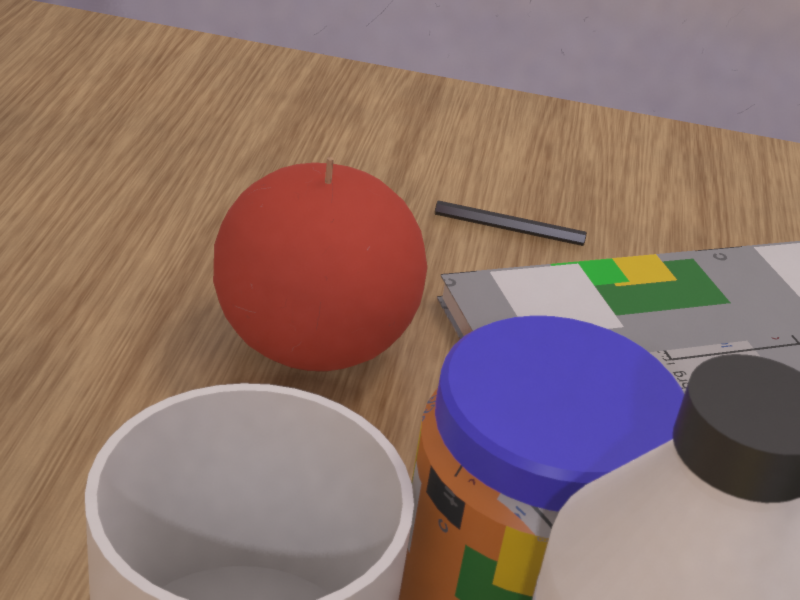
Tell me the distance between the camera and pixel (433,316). 535 millimetres
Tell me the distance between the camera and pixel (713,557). 246 millimetres
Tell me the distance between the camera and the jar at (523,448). 318 millimetres
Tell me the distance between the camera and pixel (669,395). 342 millimetres
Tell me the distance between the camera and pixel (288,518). 391 millimetres
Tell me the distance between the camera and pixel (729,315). 537 millimetres
